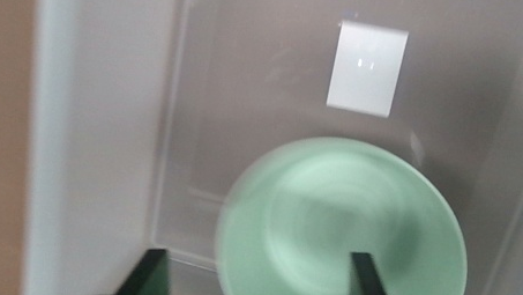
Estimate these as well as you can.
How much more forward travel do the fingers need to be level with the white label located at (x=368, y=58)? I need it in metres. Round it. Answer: 0.08 m.
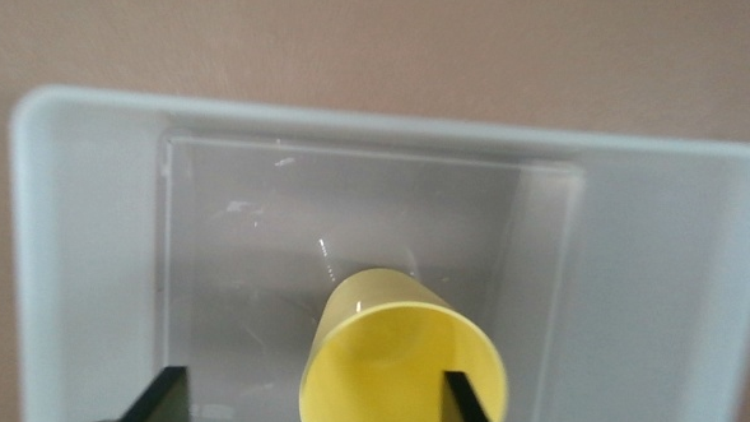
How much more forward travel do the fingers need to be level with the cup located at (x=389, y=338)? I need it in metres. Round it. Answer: 0.10 m.
